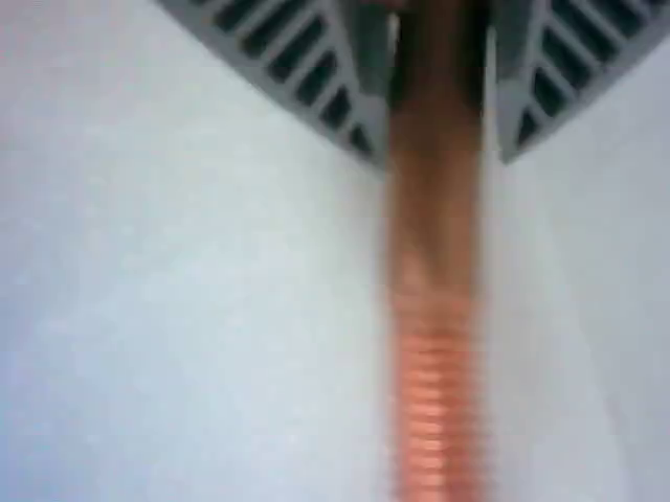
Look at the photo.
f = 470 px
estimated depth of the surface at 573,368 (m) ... 0.135
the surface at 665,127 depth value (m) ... 0.109
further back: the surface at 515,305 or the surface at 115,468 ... surface at 115,468
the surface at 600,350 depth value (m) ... 0.132
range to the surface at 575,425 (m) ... 0.142
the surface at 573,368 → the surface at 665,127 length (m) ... 0.068
